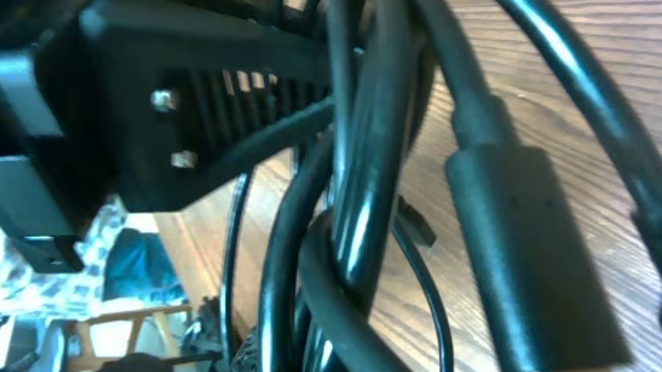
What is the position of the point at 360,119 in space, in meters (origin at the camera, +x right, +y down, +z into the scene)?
(0.005, -0.011, 0.077)

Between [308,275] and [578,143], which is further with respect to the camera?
[578,143]

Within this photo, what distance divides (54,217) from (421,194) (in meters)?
0.295

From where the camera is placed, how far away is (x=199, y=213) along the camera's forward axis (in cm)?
69.3

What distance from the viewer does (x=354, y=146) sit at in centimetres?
7.6

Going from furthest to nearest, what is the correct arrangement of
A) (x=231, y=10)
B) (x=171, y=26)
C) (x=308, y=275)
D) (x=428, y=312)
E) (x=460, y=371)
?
(x=428, y=312)
(x=460, y=371)
(x=231, y=10)
(x=171, y=26)
(x=308, y=275)

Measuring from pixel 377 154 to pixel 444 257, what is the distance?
0.945 ft

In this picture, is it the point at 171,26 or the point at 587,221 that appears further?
the point at 587,221

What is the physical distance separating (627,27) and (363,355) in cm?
29.7

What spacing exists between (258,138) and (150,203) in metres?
0.039

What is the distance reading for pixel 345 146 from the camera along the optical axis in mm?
77

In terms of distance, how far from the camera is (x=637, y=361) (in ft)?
0.828

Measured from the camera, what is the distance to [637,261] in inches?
9.97

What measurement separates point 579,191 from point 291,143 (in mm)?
214

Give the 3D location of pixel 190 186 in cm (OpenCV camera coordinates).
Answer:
(-4.3, 0.0, 13.9)

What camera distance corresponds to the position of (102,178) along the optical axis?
0.423 ft

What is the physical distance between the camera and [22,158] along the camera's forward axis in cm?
10.3

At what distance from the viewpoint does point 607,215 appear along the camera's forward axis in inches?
10.58

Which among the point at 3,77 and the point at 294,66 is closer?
the point at 3,77

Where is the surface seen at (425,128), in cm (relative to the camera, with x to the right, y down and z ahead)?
(7.7, -4.7, 38.2)

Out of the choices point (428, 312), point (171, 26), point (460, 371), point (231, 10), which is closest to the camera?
point (171, 26)

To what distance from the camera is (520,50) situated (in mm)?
329

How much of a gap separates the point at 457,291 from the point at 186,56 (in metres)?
0.275
